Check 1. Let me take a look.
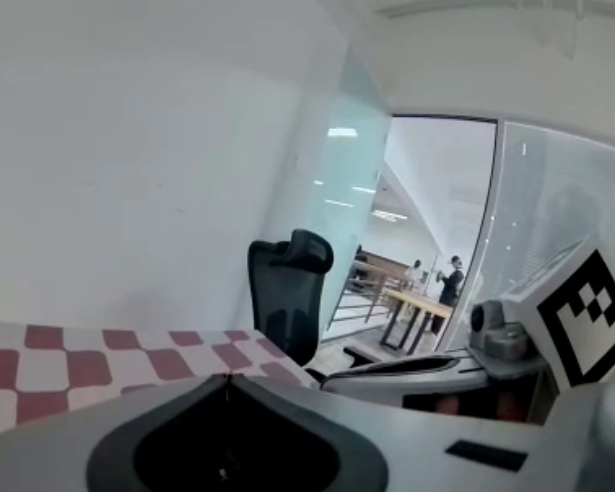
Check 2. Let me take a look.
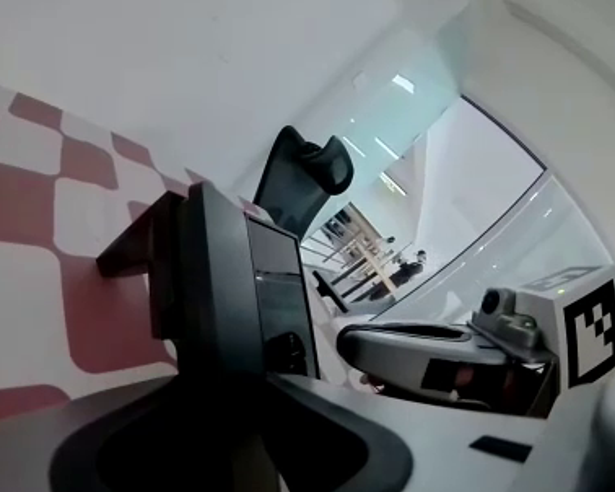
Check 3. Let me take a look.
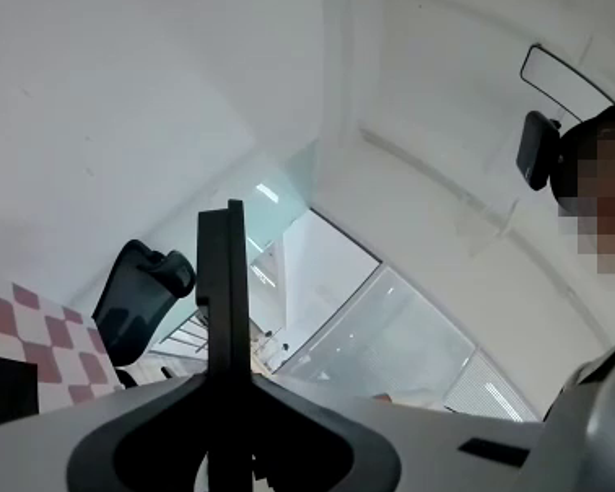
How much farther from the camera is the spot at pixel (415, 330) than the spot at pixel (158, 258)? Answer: The gap is 1176 mm.
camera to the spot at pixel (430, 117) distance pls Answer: Looks like 2252 mm.
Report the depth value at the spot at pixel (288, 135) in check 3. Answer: Roughly 1642 mm from the viewpoint.
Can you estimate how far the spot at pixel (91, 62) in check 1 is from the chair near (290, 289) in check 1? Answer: I get 1190 mm.
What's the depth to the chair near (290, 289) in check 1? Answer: The chair near (290, 289) in check 1 sits about 1093 mm away.
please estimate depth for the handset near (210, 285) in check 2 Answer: Roughly 87 mm.
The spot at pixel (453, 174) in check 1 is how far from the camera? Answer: 2613 mm.
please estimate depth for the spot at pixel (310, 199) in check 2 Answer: I'd say 1153 mm.
